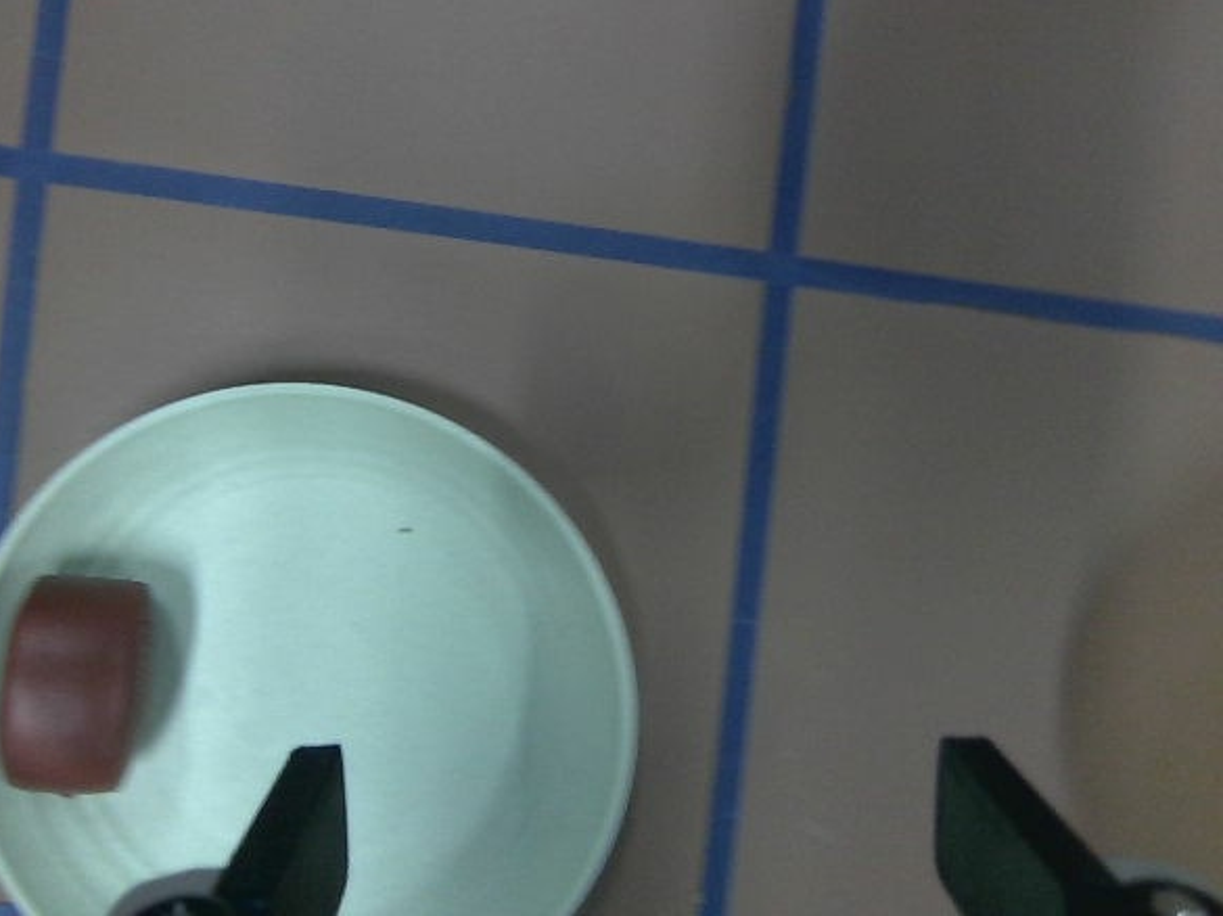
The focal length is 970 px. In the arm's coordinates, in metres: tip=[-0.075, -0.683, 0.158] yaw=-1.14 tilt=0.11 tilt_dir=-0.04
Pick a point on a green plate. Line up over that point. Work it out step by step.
Green plate: pixel (366, 580)
Going straight down, the gripper lands at: (578, 599)
Gap right in the image ≈ -0.067 m
Gap up in the image ≈ 0.005 m
Image right, in the arm's axes = (cos(yaw), sin(yaw)) = (cos(-1.14), sin(-1.14)) = (0.418, -0.909)
Image up, in the arm's axes = (-sin(yaw), cos(yaw)) = (0.909, 0.418)
Move = gap right × image right + gap up × image up = -0.067 × (0.418, -0.909) + 0.005 × (0.909, 0.418) = (-0.023, 0.063) m
Target = tip + move = (-0.075, -0.683) + (-0.023, 0.063) = (-0.098, -0.620) m
Length of the move = √((-0.023)² + 0.063²) = 0.067 m
Lined up already (within 0.02 m)? 0.067 ≥ 0.02, so no
